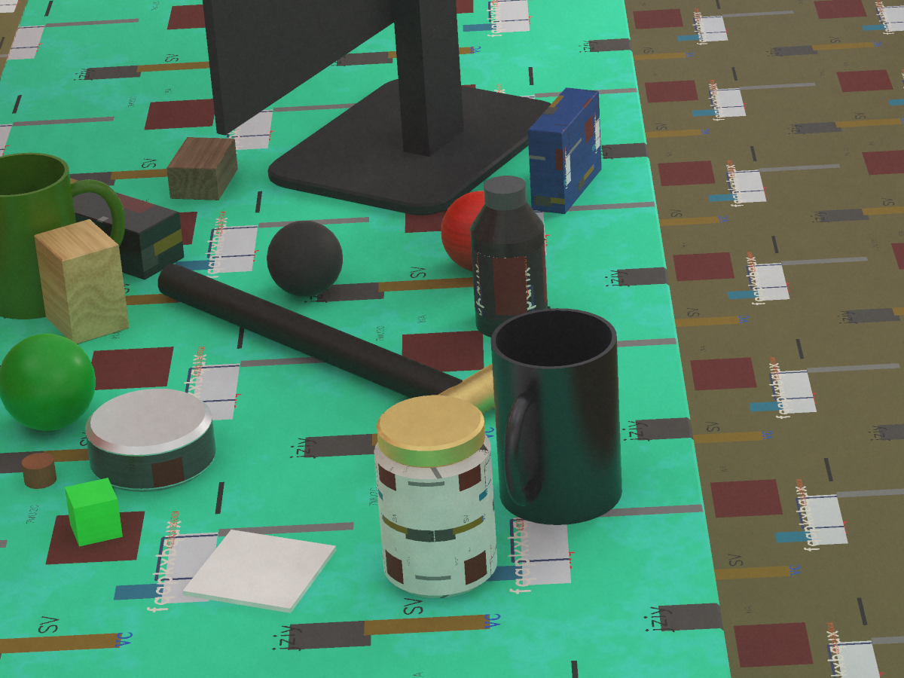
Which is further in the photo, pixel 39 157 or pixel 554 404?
pixel 39 157

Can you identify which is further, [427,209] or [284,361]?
[427,209]

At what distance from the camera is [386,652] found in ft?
5.462

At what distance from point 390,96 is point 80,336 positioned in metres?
0.456

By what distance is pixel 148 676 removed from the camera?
1.657 m

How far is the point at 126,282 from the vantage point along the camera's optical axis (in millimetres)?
2115

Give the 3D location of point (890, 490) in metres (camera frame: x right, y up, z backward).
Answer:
(0.466, -0.160, -2.953)

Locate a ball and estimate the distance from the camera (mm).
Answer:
[304, 258], 2042 mm

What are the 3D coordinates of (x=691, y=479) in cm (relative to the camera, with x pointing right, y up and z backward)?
(15.6, -9.2, -181.8)

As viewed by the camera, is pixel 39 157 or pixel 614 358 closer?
pixel 614 358

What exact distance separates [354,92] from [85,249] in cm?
46.4

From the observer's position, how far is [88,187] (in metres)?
2.068

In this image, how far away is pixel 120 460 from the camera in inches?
72.09

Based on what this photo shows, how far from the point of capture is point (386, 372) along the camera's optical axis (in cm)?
192.9

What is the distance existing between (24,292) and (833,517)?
113.4 cm

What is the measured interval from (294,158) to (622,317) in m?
0.380

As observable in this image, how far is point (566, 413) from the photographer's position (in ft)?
5.708

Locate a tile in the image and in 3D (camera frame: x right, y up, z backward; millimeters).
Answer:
(260,571), at (-120, -146, -1745)

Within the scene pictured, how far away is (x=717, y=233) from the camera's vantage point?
3509 mm
